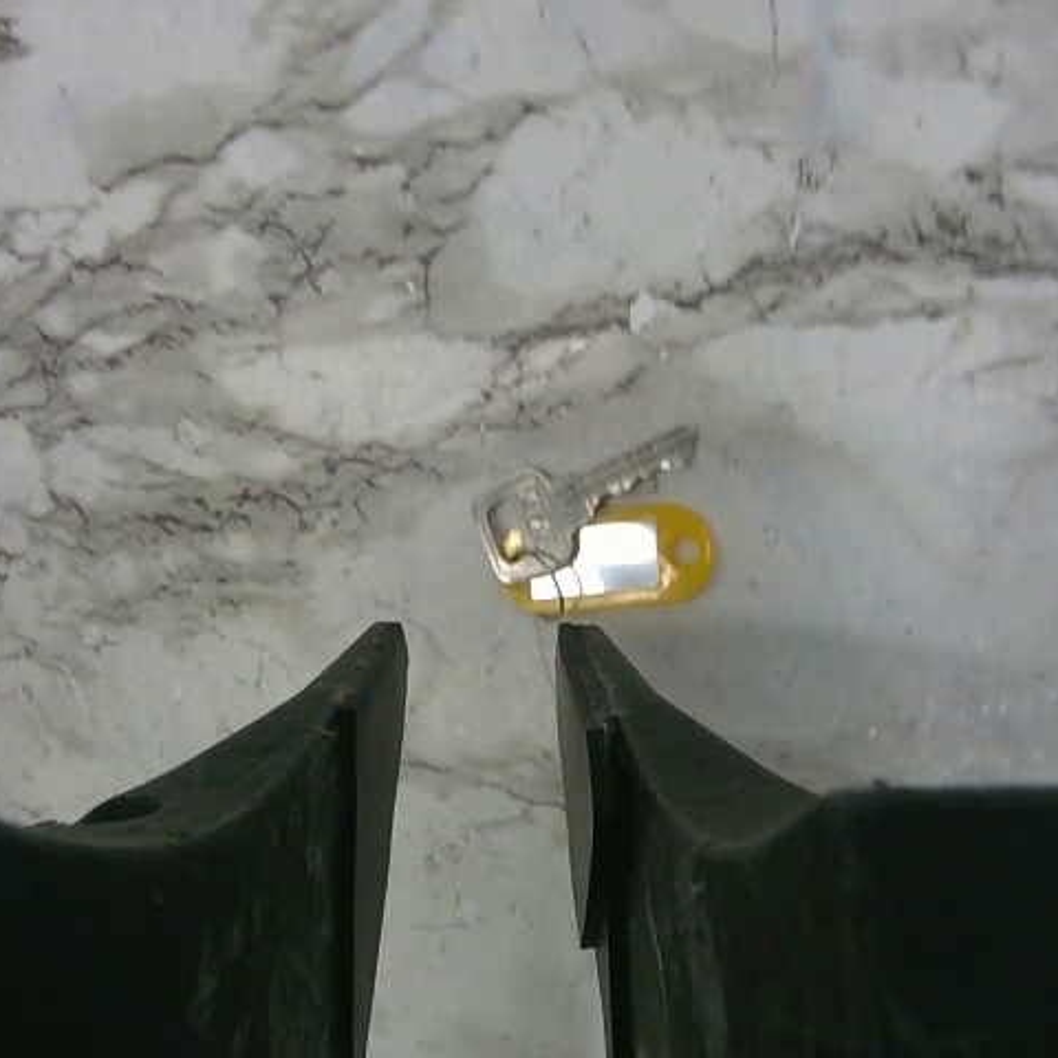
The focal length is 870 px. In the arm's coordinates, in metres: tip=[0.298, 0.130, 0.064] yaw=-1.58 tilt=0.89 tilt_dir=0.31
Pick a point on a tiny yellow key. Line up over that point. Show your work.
Tiny yellow key: at (644, 552)
Where the gripper would land: (566, 601)
Gap right in the picture ≈ 0.017 m
Gap up in the picture ≈ 0.011 m
Picture right, in the arm's axes = (cos(yaw), sin(yaw)) = (cos(-1.58), sin(-1.58)) = (-0.009, -1.000)
Picture up, in the arm's axes = (-sin(yaw), cos(yaw)) = (1.000, -0.009)
Move = gap right * picture right + gap up * picture up = 0.017 * (-0.009, -1.000) + 0.011 * (1.000, -0.009) = (0.011, -0.017) m
Goal = tip + move = (0.298, 0.130) + (0.011, -0.017) = (0.309, 0.113) m
Length of the move = sqrt(0.011^2 + (-0.017)^2) = 0.02025 m
Lined up before moving (within 0.02 m)? 0.02025 >= 0.02, so no
